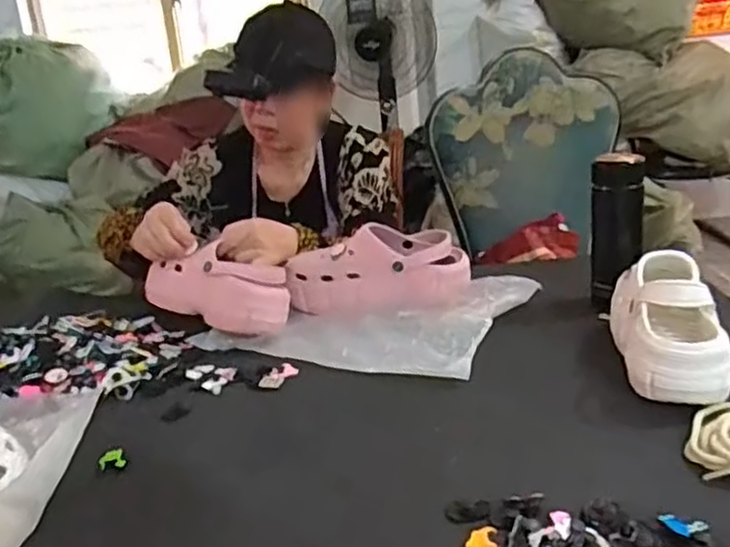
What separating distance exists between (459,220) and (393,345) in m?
0.89

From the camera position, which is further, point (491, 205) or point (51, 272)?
point (51, 272)

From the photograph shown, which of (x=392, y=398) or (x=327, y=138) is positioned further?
(x=327, y=138)

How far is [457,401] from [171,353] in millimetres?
398

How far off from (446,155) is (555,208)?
29.6cm

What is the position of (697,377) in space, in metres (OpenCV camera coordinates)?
(0.311, 0.097, 0.641)

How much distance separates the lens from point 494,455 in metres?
0.62

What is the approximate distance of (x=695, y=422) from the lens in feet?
2.01

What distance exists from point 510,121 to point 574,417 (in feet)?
3.40

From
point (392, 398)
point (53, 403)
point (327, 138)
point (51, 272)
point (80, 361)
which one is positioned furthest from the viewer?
point (51, 272)

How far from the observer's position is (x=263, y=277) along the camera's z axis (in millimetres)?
915

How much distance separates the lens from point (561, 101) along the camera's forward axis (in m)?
1.57

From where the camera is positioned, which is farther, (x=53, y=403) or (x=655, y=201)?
(x=655, y=201)

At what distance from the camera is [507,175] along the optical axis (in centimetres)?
161.3

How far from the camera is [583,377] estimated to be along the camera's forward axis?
73.0 centimetres

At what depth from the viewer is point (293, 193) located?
1277 millimetres

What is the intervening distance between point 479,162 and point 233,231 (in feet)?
2.64

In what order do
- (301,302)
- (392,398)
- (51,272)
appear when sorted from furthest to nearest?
(51,272) > (301,302) > (392,398)

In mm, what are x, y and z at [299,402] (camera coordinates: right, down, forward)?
(-69, 136, 733)

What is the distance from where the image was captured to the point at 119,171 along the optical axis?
2.69 metres

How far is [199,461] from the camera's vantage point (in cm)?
65.4

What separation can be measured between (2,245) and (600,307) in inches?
85.43

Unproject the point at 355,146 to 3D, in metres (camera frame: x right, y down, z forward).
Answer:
(-0.017, -0.233, 1.275)
